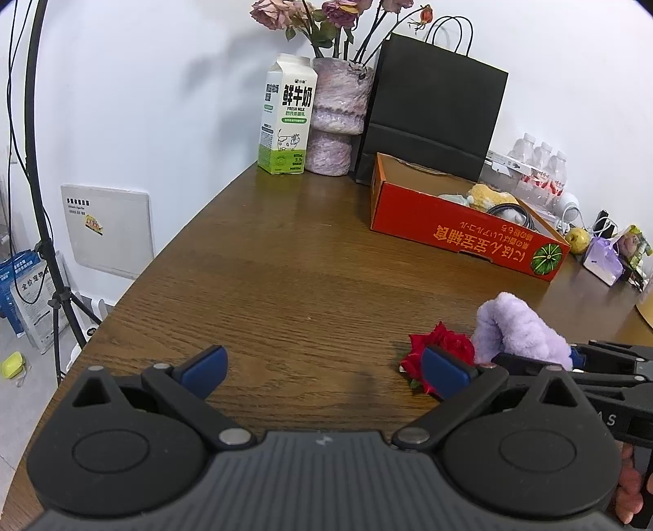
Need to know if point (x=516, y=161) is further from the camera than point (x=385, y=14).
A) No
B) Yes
B
